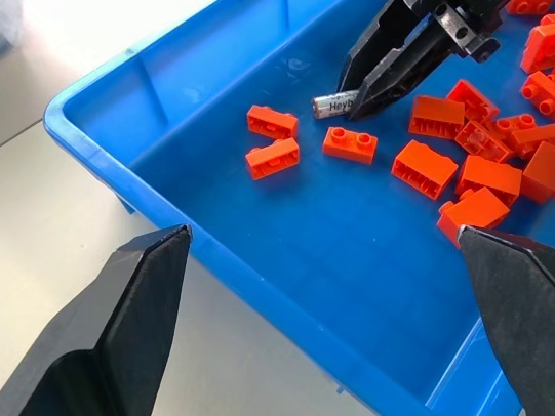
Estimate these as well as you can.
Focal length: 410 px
Which lies at a shorter distance from the camera: the spot at (108, 304) or the battery seen at (332, 104)? -> The spot at (108, 304) is closest.
What's the range from the camera to the spot at (454, 289)? -> Somewhere near 19.2 cm.
Camera-wise, the spot at (450, 205) or the spot at (274, 67), which is closer? -> The spot at (450, 205) is nearer.
Are the camera and the spot at (299, 53) separated by more than 56 cm? (yes/no) -> no
the camera and the spot at (410, 328) less than 8 cm apart? (yes/no) -> no
